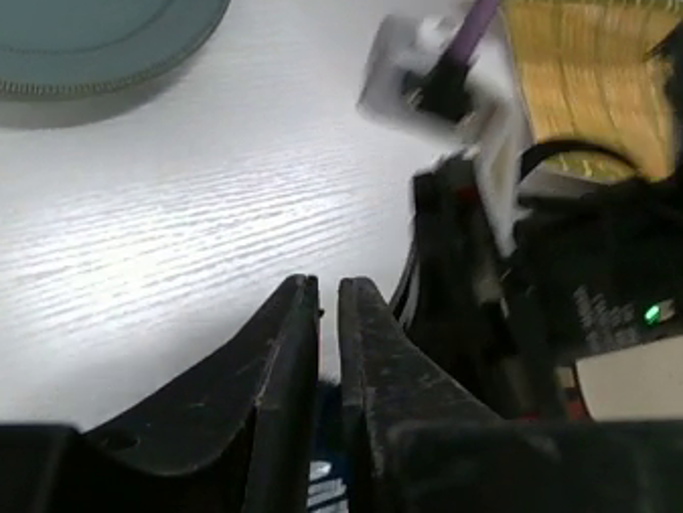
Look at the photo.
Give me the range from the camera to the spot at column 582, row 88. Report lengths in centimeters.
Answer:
around 52.6 cm
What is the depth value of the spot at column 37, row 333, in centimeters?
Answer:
around 35.2 cm
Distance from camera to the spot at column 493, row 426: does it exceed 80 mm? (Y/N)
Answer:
N
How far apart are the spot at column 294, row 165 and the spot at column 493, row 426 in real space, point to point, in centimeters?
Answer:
around 40.2 cm
